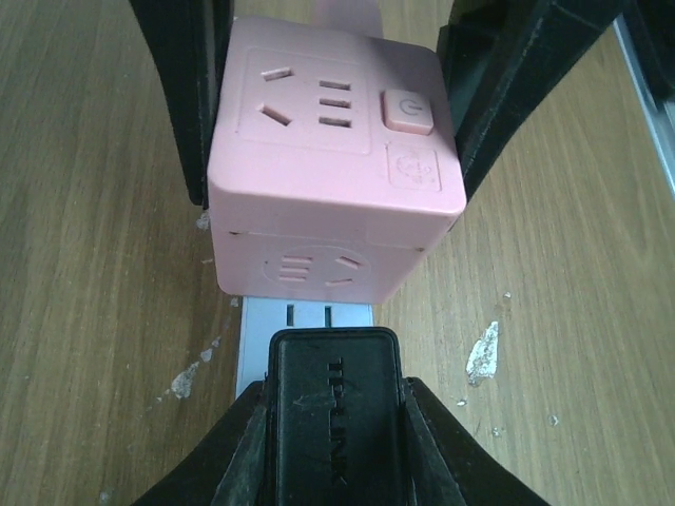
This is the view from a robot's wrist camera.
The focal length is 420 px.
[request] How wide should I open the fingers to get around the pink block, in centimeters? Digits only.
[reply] 5.7
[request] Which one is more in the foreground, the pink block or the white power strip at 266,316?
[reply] pink block
